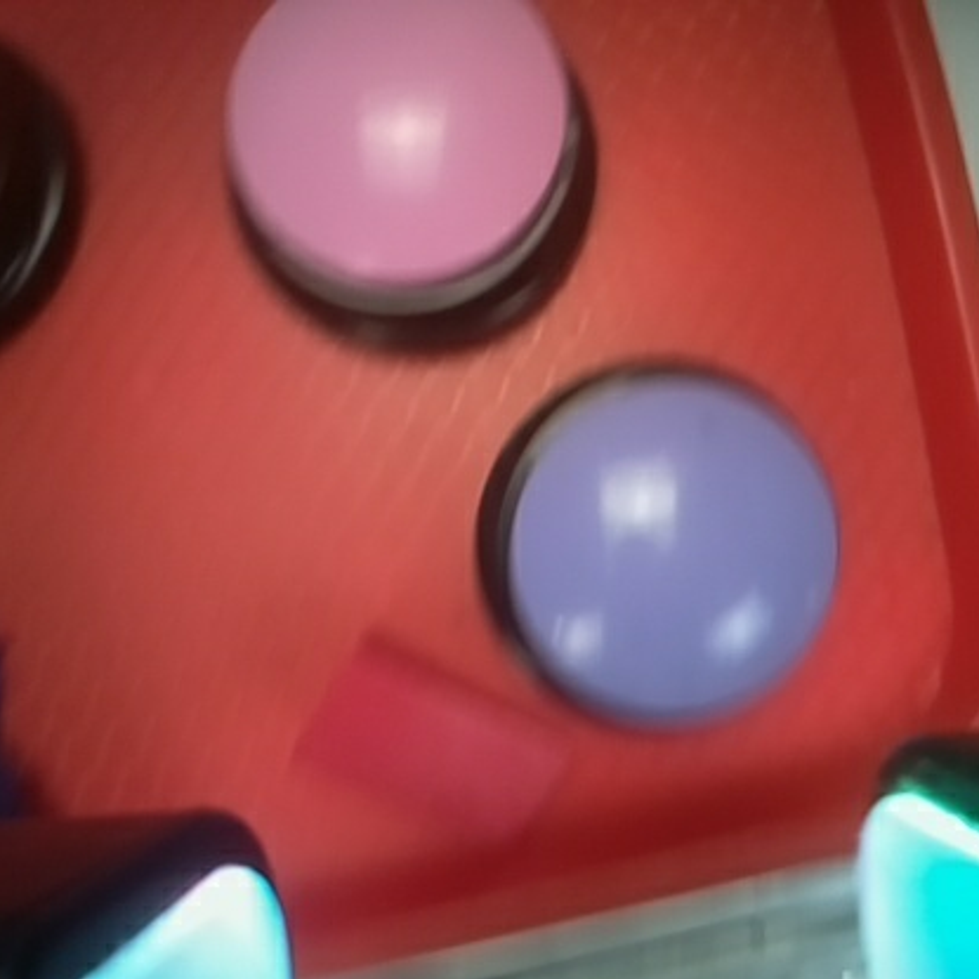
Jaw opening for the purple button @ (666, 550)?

It measures about 7.4 centimetres.

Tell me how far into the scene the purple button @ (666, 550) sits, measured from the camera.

Around 16.0 centimetres.

